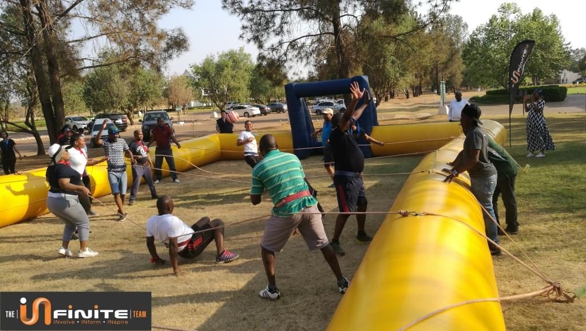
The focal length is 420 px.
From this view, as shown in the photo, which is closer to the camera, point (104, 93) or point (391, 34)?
point (391, 34)

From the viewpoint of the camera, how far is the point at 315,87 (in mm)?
12992

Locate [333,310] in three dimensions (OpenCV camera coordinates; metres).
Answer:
(0.38, 1.35, 3.94)

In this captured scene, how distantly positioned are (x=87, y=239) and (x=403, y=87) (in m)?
40.7

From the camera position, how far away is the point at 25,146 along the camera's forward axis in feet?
92.1

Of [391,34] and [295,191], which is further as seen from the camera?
[391,34]

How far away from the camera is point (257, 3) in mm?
18203

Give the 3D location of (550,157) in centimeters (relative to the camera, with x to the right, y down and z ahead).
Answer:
(602, -18, 988)

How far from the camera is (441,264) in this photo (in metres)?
2.69

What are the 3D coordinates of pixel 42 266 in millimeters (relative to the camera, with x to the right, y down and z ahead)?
(-3390, 1368, 5730)

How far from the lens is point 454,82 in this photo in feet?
244

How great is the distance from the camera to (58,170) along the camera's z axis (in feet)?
18.3

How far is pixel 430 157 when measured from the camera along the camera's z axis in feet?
21.8

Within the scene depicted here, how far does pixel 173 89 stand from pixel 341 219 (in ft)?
211

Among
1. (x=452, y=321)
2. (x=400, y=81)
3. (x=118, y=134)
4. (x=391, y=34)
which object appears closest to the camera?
(x=452, y=321)

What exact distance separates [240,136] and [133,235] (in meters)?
2.92

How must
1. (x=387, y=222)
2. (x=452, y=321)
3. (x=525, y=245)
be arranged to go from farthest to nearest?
(x=525, y=245) > (x=387, y=222) > (x=452, y=321)

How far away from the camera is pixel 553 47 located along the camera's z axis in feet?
129

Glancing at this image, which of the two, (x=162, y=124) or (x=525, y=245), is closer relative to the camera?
(x=525, y=245)

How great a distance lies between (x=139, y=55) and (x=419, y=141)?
9.35 m

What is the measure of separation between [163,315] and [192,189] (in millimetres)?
6374

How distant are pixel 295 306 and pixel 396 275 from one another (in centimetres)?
172

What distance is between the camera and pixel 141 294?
4.29m
